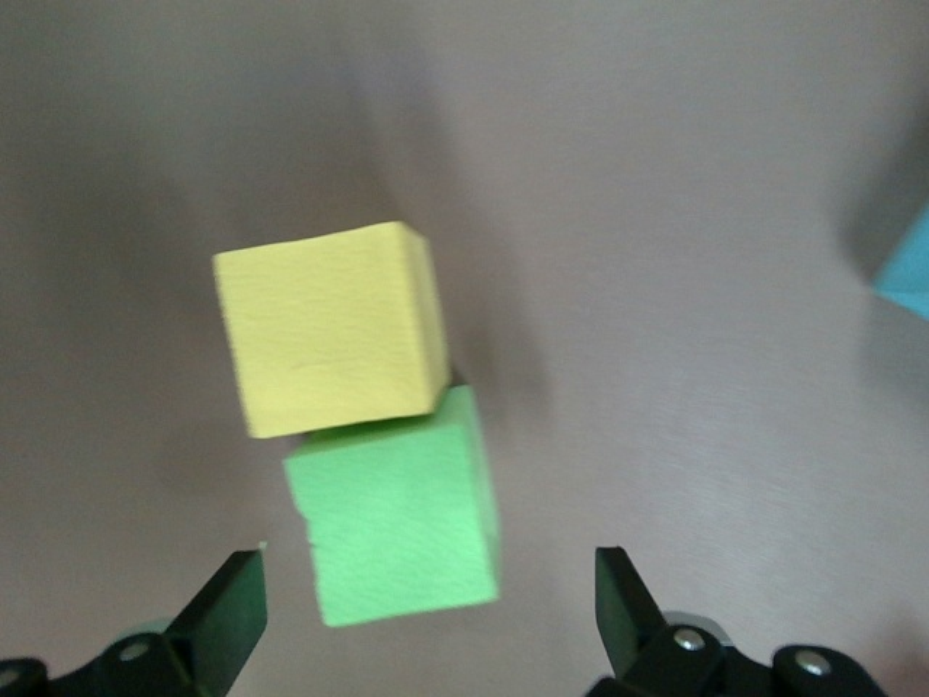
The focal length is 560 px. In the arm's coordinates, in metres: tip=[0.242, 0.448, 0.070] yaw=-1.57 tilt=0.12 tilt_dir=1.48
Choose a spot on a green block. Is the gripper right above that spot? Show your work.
Green block: pixel (395, 526)
Spot straight below the gripper: (438, 534)
Gap right in the image ≈ -0.013 m
Gap up in the image ≈ 0.003 m
Image right, in the arm's axes = (cos(yaw), sin(yaw)) = (cos(-1.57), sin(-1.57)) = (0.001, -1.000)
Image up, in the arm's axes = (-sin(yaw), cos(yaw)) = (1.000, 0.001)
Move = gap right × image right + gap up × image up = -0.013 × (0.001, -1.000) + 0.003 × (1.000, 0.001) = (0.003, 0.013) m
New position = tip + move = (0.242, 0.448) + (0.003, 0.013) = (0.245, 0.461) m
Distance to move = √(0.003² + 0.013²) = 0.013 m
Lined up (within 0.02 m)? 0.013 < 0.02, so yes
